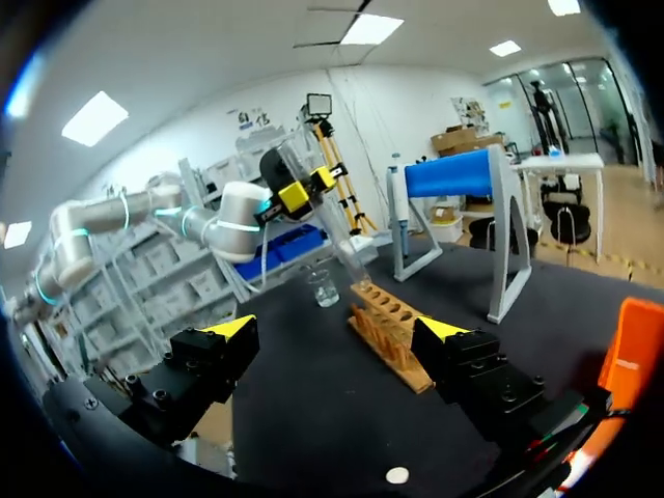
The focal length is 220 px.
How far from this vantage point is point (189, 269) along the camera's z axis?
2030 millimetres

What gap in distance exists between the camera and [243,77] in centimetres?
181.0

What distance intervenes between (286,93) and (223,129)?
2.924ft

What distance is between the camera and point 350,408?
0.26 m

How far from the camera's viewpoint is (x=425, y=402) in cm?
22.0

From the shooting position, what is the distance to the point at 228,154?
2105 millimetres

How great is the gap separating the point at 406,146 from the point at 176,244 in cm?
314.3

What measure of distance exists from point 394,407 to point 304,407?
14.6 centimetres

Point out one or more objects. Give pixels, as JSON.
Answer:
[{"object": "beaker", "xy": [324, 292]}]

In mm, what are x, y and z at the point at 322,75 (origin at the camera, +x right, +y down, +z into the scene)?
(-194, -2261, 2326)

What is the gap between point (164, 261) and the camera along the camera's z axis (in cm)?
159.2

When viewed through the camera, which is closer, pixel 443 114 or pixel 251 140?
pixel 251 140

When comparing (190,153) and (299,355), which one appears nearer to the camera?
(299,355)

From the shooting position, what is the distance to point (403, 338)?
343mm

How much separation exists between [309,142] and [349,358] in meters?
1.98

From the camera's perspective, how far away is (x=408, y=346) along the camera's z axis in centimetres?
32.1

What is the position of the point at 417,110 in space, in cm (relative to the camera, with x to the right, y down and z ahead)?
(132.0, -214.8, 292.0)

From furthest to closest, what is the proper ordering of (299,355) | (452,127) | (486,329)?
(452,127), (299,355), (486,329)
